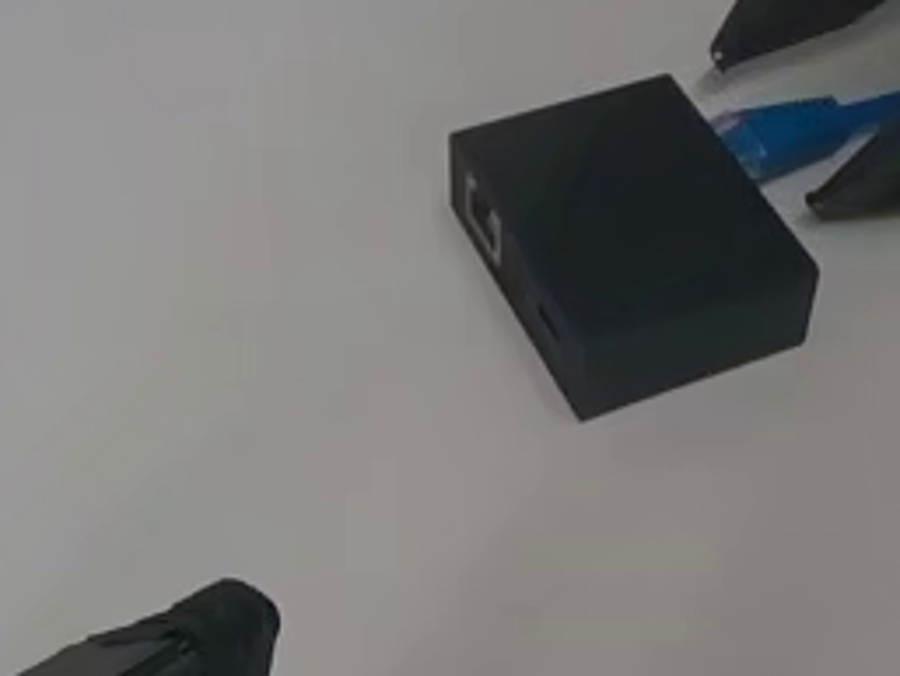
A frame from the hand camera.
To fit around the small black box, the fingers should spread 47 mm.
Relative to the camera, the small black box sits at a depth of 233 mm.
